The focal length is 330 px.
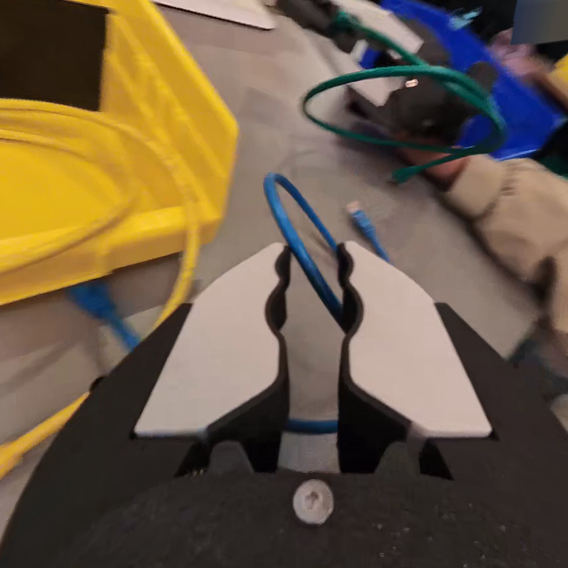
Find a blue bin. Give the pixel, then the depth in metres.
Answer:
[522,103], 0.517 metres

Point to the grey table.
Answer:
(274, 82)

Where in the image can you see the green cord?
(402, 73)

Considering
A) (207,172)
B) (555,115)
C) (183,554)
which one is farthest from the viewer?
(555,115)

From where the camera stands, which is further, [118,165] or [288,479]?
[118,165]

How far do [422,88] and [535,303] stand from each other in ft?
0.906

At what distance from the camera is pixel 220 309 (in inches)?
3.71

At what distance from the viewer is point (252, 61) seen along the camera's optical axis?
0.405 m

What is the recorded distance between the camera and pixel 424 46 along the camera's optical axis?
303mm

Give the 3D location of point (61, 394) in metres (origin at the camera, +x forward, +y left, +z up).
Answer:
(0.175, 0.105, -0.052)

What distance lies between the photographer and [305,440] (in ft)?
0.658

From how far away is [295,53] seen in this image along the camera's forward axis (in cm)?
46.6

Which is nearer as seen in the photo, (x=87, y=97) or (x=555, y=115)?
(x=87, y=97)

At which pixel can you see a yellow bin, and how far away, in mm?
[163, 56], 188 mm

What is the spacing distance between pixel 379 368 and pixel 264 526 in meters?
0.038

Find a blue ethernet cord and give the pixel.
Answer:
[285, 223]

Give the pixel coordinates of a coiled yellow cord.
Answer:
(184,261)

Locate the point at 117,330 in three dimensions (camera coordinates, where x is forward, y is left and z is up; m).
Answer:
(0.190, 0.087, -0.024)

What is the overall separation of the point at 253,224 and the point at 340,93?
1.008ft

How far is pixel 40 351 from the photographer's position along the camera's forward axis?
181 mm

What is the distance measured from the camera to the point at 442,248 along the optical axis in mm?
353

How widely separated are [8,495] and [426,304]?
0.182 meters

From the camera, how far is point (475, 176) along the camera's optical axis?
0.361 m
